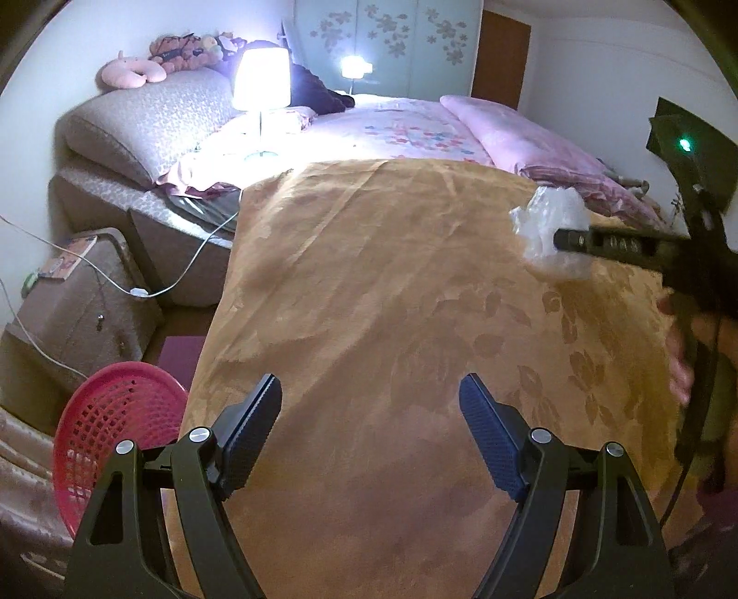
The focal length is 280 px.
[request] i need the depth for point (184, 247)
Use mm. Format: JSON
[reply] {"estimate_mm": 687}
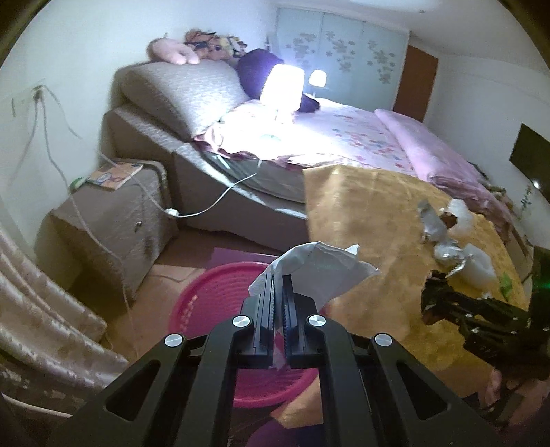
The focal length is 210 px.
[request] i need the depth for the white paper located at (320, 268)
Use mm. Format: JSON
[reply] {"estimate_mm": 122}
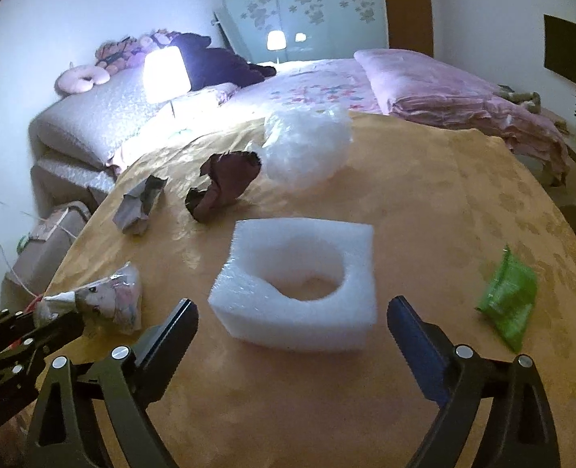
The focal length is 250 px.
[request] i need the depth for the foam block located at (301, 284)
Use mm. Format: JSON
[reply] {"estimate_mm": 150}
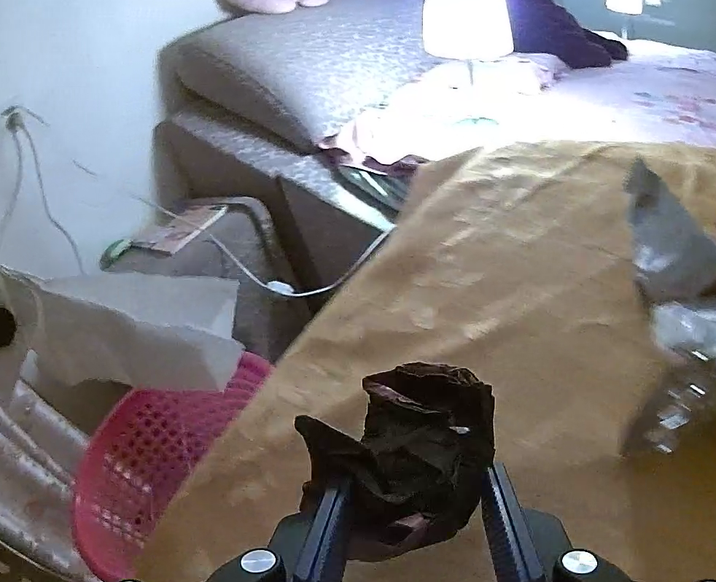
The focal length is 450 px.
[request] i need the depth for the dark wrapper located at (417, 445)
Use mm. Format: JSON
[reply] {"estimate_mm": 109}
